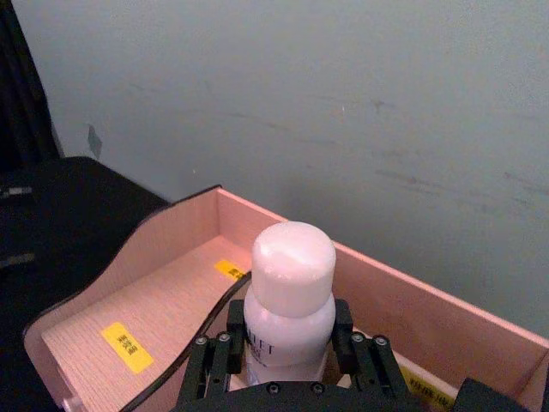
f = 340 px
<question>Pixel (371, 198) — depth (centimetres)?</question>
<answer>32.6 centimetres.</answer>
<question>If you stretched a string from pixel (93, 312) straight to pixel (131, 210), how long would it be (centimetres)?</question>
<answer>32.3 centimetres.</answer>
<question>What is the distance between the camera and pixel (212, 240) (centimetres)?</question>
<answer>34.5 centimetres.</answer>
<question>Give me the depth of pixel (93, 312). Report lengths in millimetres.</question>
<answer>259 millimetres.</answer>
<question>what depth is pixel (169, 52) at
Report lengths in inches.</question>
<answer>17.3 inches.</answer>
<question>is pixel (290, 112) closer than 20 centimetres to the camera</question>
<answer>Nope.</answer>
